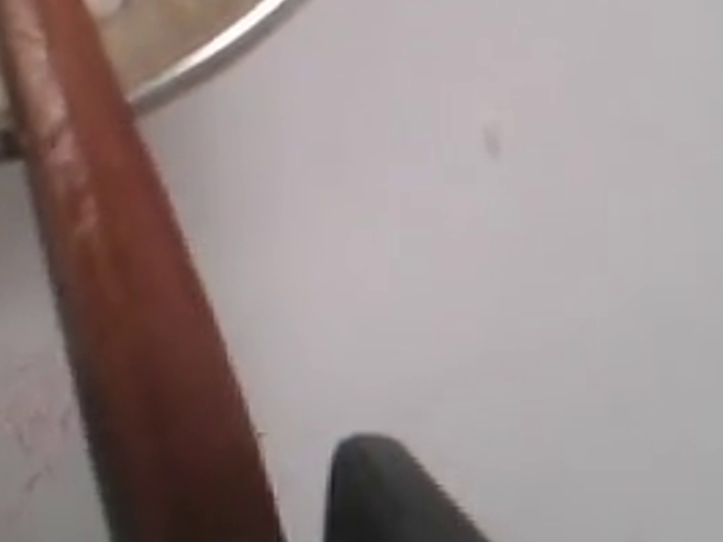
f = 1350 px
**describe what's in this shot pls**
A blurry close-up of a long reddish-brown object angled over a pale surface, with part of a round, shiny metal rim at the top left and a dark tip at the bottom edge.

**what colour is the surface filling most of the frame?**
It's a pale grey or off-white.

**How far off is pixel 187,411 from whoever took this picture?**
113mm

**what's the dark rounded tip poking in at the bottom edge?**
Probably a gripper finger

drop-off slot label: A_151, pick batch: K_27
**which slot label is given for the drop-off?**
The drop-off slot is A_151.

